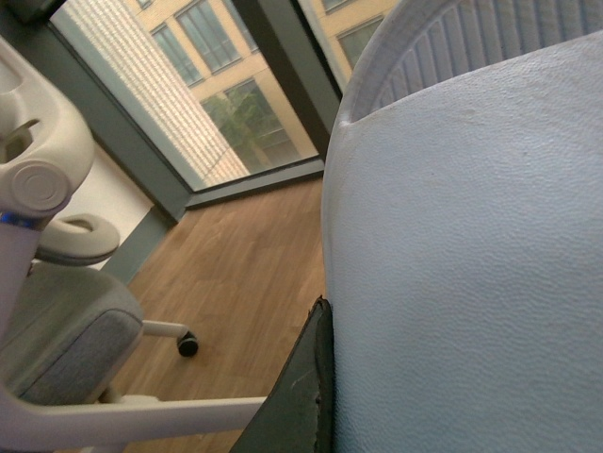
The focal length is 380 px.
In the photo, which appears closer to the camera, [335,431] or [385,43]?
[335,431]

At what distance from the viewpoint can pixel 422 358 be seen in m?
0.064

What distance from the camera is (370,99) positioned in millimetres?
99

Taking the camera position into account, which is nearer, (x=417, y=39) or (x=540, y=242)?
(x=540, y=242)

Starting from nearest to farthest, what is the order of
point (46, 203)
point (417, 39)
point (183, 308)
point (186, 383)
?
point (417, 39)
point (46, 203)
point (186, 383)
point (183, 308)

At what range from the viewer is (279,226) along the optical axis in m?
1.223

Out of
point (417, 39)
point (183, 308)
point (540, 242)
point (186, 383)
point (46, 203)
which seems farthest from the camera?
point (183, 308)

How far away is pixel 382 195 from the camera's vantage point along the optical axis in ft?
0.250

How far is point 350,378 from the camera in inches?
2.84

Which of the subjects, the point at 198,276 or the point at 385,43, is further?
the point at 198,276

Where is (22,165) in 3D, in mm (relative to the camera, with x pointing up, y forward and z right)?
(63, 355, -266)

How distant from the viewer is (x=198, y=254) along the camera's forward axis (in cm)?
138.6

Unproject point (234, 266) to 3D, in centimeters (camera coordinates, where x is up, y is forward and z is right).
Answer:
(-11.0, 119.6, -21.1)

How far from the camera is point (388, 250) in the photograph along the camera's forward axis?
0.072m

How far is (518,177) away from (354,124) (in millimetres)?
42

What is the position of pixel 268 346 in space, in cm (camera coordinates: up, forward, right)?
(-26.3, 86.0, -7.3)

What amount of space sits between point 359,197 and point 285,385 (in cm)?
4.0

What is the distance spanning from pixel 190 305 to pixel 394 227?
117.0cm

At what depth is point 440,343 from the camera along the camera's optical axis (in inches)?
2.48

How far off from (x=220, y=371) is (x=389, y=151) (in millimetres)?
899

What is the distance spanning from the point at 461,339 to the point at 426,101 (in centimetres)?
4.8

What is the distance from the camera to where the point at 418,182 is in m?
0.072

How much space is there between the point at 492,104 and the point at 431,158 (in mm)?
15
